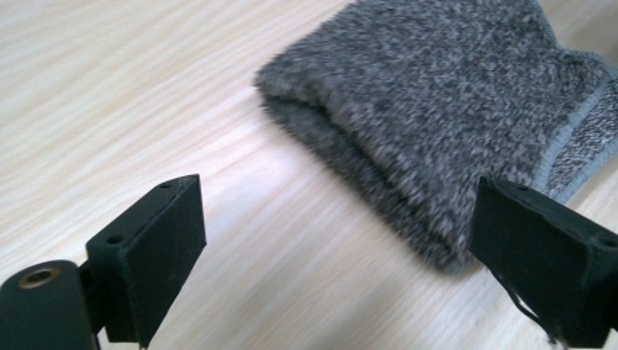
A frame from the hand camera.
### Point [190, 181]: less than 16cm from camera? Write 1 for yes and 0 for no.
1

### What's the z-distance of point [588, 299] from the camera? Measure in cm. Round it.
Maybe 6cm.

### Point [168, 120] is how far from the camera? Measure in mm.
About 163mm.

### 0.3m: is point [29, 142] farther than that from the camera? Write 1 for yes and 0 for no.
0

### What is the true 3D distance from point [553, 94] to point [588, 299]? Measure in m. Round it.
0.13m

